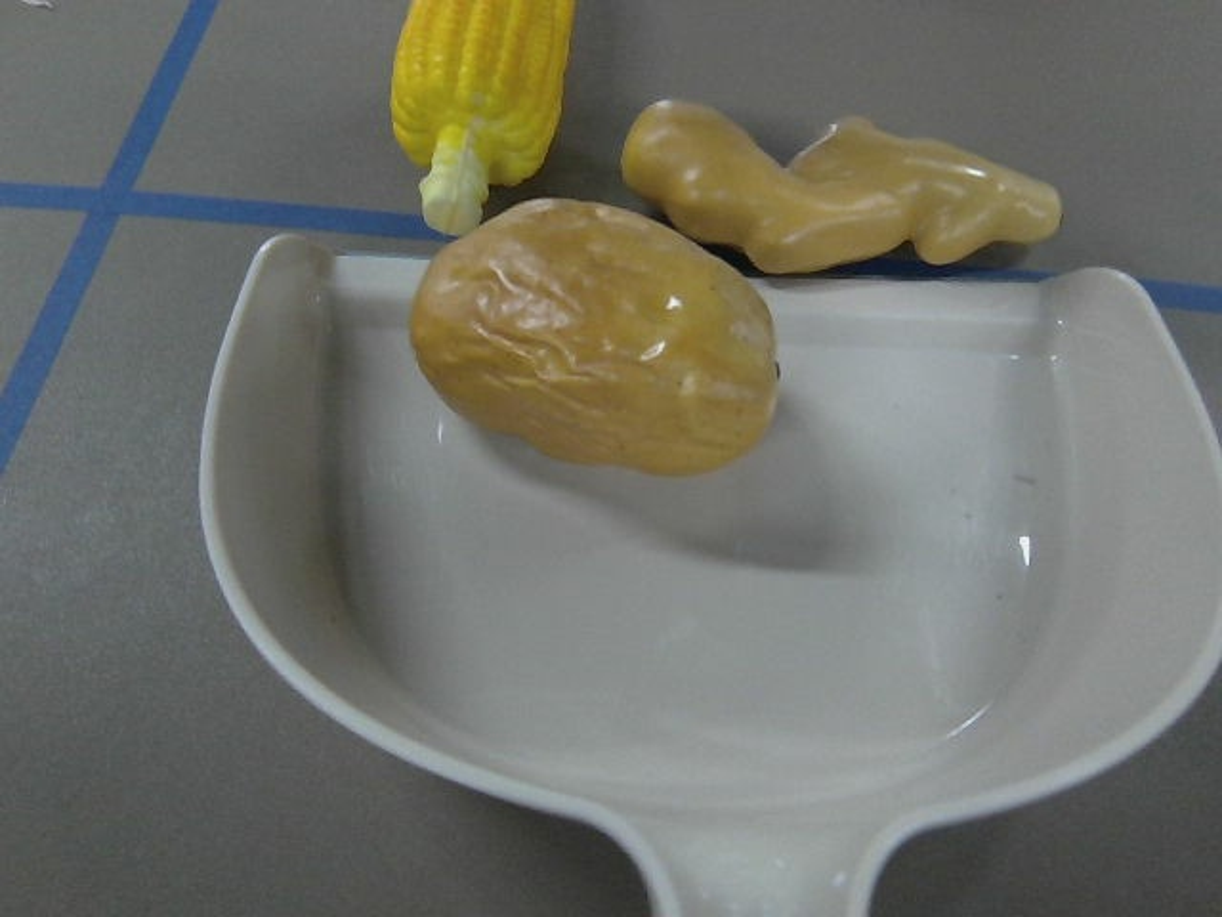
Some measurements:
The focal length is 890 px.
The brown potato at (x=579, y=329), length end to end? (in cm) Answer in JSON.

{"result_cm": 8.6}

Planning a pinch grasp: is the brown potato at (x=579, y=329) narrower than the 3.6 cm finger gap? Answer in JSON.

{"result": false}

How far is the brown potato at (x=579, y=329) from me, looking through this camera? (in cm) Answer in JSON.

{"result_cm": 19.7}

